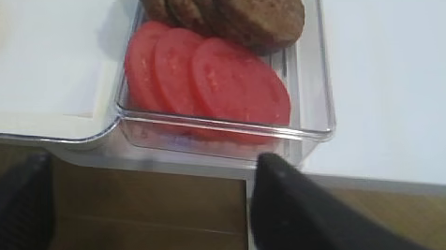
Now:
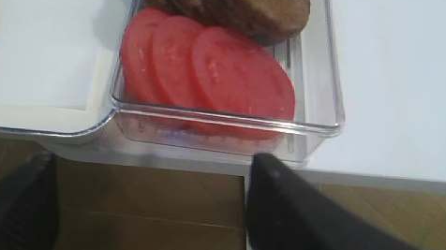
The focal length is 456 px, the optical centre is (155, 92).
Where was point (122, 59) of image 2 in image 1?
[126, 69]
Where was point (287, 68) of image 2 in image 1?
[282, 77]
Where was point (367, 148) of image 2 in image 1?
[359, 152]
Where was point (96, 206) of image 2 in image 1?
[100, 213]
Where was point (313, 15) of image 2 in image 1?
[307, 26]
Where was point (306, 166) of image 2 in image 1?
[302, 169]
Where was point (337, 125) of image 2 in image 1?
[329, 130]
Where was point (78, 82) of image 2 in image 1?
[84, 92]
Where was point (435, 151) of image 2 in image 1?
[424, 154]
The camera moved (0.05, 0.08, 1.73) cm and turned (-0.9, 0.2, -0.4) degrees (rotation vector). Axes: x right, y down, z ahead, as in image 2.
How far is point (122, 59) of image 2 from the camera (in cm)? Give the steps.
In image 1: (126, 69)
Lens distortion: small
Corrected for the turn = (126, 69) rotated by (0.9, -0.2, 0.4) degrees = (125, 62)
Shift in x = 125 - 122 = 3 px, too small to triangulate
Depth ≈ 27.5 cm
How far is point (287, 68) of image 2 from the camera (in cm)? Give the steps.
In image 1: (282, 77)
Lens distortion: small
Corrected for the turn = (282, 77) rotated by (0.9, -0.2, 0.4) degrees = (280, 71)
Shift in x = 280 - 287 = -7 px, too small to triangulate
Depth ≈ 33.7 cm
